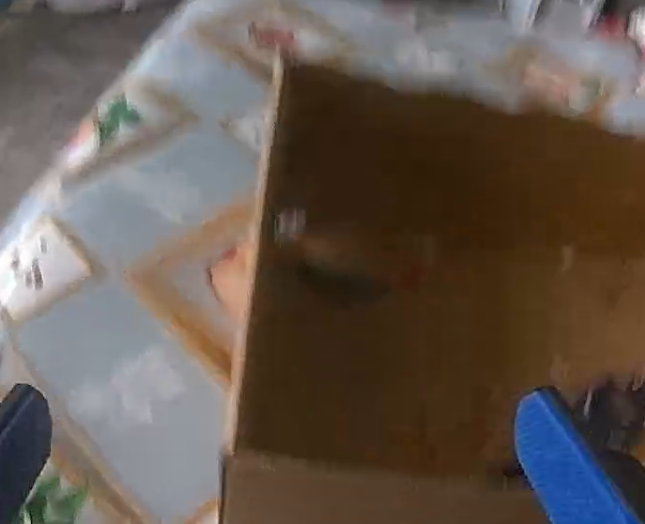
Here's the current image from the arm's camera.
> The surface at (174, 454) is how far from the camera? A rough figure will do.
approx. 26 cm
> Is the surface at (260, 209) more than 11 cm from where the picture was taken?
yes
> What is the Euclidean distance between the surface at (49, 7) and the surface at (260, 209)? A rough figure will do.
approx. 155 cm
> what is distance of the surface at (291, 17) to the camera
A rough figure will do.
approx. 56 cm
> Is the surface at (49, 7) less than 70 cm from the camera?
no
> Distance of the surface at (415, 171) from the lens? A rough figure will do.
approx. 34 cm
